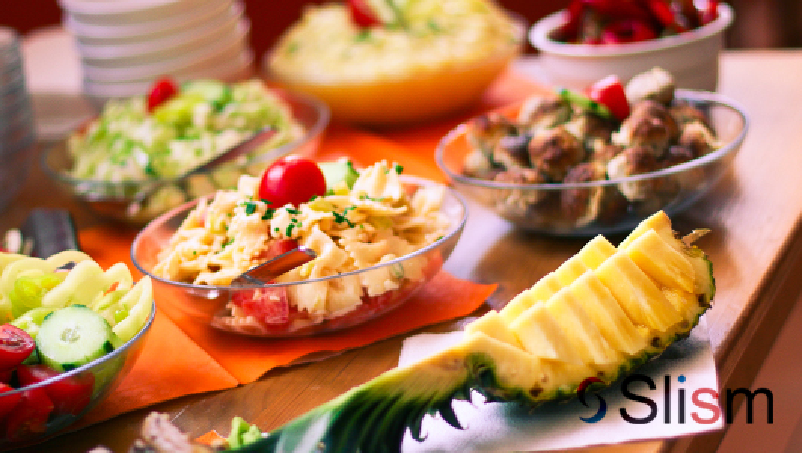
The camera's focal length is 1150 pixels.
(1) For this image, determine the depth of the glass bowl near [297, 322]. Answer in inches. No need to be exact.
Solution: 30 inches
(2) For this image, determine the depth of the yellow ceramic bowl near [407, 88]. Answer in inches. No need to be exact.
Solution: 45 inches
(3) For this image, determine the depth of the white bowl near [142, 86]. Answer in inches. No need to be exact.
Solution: 48 inches
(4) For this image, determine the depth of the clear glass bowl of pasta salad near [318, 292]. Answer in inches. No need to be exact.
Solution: 30 inches
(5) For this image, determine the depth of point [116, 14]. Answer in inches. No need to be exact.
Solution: 46 inches
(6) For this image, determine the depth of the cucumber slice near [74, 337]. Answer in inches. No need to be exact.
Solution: 27 inches
